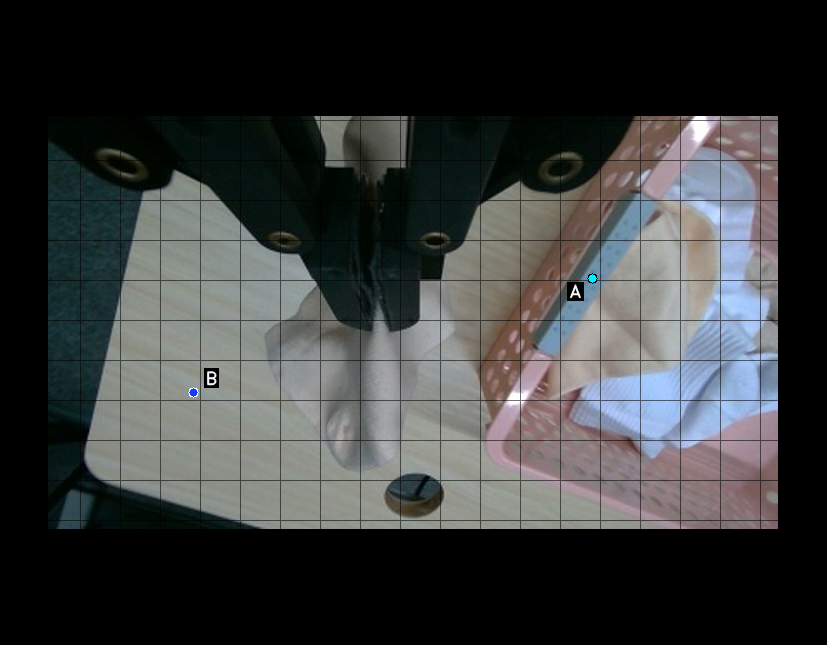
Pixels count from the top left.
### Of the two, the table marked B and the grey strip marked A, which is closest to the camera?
The grey strip

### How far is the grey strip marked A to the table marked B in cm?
Approx. 27cm

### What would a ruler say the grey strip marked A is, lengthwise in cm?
Approx. 8cm

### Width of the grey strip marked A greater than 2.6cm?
No

